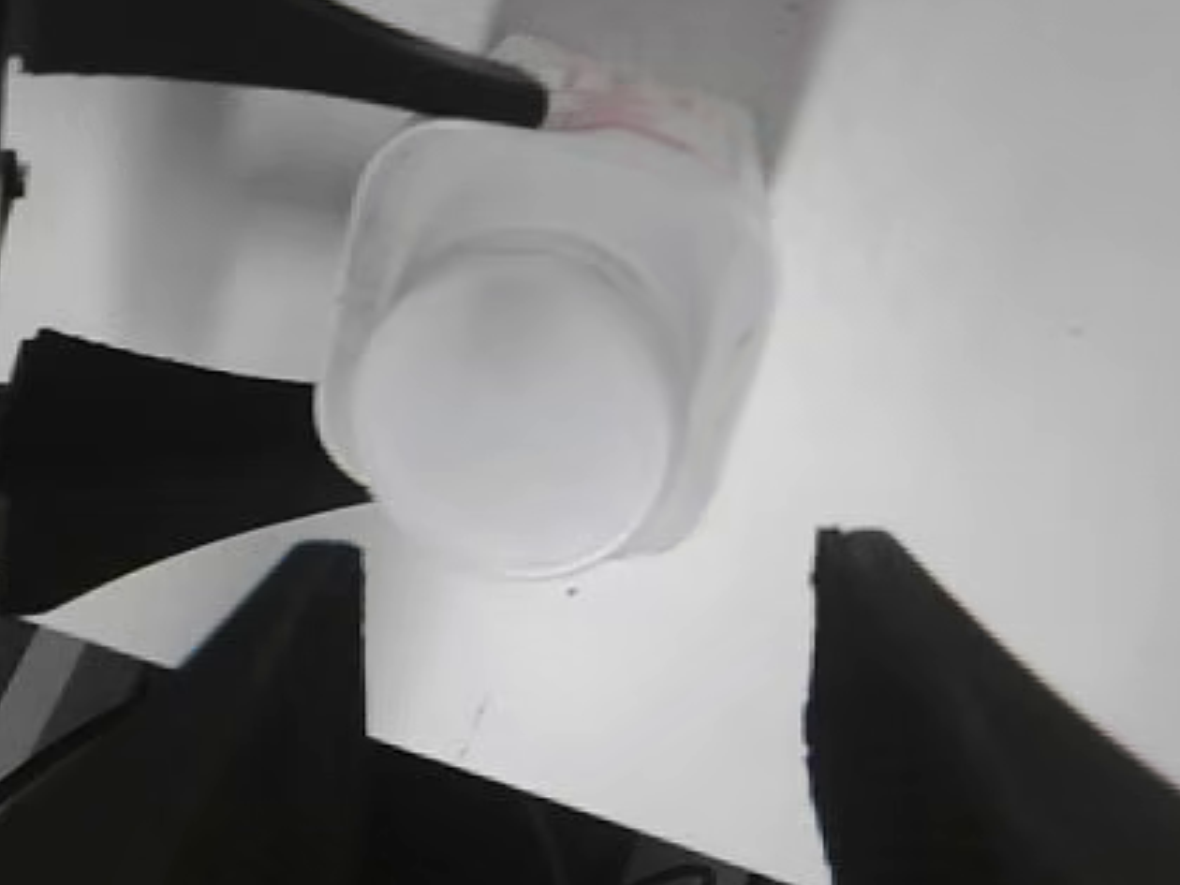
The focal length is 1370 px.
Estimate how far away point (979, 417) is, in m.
0.280
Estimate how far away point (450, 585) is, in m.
0.305
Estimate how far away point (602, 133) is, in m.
0.187
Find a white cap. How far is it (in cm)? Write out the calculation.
Pixel: (512, 400)
Edge pixels: (349, 400), (674, 425)
Size in the image = sqrt((674 - 349)^2 + (425 - 400)^2) = 326 px
Actual size: about 3.7 cm
Distance from the camera = focal length * actual size / size in the image = 1370 * 3.7 / 326 = 15.5 cm
